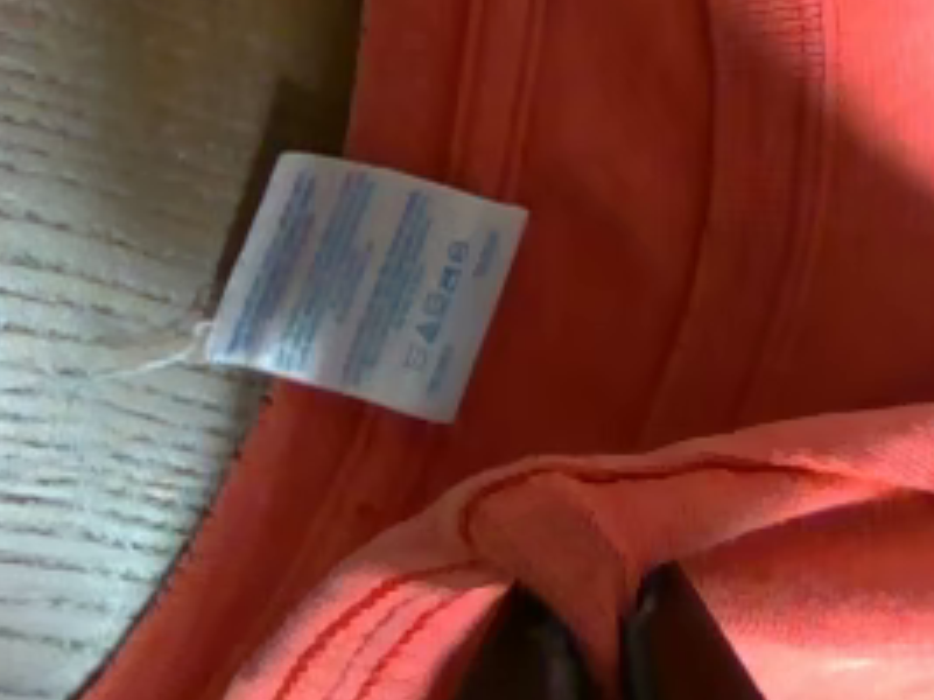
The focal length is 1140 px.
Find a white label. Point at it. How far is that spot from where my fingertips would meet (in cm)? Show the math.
Where the fingertips would meet: at (594, 614), depth ≈ 9.5 cm
White label: at (365, 281), depth ≈ 15.2 cm
Forward = object depth - fingertip depth = 15.2 - 9.5 = 5.7 cm
Right of the fingertips ≈ -3.1 cm
Down from the fingertips ≈ -2.4 cm
Total distance = √(forward² + right² + down²) = √(5.7² + (-3.1)² + (-2.4)²) = 6.9 cm
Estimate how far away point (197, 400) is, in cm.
15.7
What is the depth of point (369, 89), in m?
0.151
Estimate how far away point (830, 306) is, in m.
0.184
